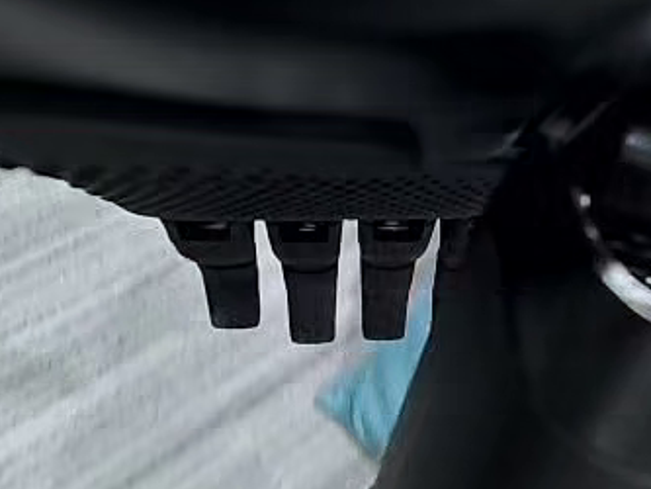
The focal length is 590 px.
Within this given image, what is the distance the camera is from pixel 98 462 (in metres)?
0.583

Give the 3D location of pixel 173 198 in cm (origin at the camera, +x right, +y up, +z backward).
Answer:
(-2.0, 0.6, -8.1)

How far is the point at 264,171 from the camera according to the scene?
0.070 meters

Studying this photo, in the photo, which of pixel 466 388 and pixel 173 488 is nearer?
pixel 466 388

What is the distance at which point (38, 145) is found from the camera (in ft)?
0.216

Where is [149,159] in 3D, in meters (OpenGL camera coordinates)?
(-0.019, 0.009, -0.068)

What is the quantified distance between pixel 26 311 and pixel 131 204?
596 mm

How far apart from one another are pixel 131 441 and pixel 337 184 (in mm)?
590

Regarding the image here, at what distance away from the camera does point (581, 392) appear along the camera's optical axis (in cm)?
5.8

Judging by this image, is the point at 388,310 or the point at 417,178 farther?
the point at 388,310

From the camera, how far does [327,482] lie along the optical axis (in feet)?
2.031

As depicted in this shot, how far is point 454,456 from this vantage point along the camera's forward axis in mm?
70

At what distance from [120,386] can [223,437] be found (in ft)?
0.378

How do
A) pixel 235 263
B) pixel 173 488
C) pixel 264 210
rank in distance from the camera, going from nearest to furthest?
pixel 264 210
pixel 235 263
pixel 173 488

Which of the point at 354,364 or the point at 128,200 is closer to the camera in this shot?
the point at 128,200

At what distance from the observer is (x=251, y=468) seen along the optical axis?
0.608 m

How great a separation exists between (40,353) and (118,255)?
0.398ft

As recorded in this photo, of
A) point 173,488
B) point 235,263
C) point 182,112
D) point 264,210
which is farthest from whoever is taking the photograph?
point 173,488

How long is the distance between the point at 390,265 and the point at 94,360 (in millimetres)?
545

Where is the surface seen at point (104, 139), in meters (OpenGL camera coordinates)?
(-0.023, 0.011, -0.065)

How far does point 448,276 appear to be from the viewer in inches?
3.04

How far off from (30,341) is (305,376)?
27.5 centimetres

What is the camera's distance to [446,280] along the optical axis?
7.9 cm
